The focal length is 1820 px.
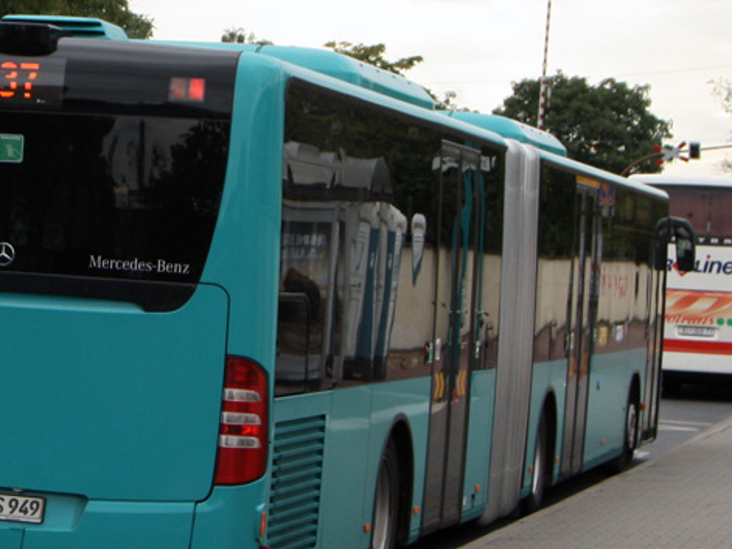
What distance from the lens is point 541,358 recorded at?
48.1ft

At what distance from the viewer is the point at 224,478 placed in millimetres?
8183

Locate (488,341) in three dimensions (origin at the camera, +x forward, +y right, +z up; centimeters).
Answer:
(1276, 85, -46)

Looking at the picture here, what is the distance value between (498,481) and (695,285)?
17.1 metres

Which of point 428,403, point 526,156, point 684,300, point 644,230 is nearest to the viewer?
point 428,403

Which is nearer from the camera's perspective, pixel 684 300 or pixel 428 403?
pixel 428 403

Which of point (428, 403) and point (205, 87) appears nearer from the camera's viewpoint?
point (205, 87)

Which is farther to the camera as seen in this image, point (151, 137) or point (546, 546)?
point (546, 546)

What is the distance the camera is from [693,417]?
28208 millimetres

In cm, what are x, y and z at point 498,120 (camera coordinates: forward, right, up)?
(1447, 104, 122)

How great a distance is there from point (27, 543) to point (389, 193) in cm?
297

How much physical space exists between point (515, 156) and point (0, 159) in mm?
5707

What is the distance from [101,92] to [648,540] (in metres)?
6.08

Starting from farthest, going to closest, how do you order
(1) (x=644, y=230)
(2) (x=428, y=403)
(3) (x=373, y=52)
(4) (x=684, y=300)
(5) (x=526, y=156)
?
1. (3) (x=373, y=52)
2. (4) (x=684, y=300)
3. (1) (x=644, y=230)
4. (5) (x=526, y=156)
5. (2) (x=428, y=403)

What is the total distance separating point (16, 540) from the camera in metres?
8.36

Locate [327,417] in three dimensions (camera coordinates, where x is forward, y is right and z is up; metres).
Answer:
(9.12, -0.20, -0.71)

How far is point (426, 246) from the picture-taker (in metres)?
10.9

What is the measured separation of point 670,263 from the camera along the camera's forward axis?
23.1m

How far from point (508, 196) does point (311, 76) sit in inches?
181

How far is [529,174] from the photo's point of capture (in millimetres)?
13934

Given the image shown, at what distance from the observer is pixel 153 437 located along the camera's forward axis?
8.23m

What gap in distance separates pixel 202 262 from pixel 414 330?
2.68 meters

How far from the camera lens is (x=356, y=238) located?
9.54 metres
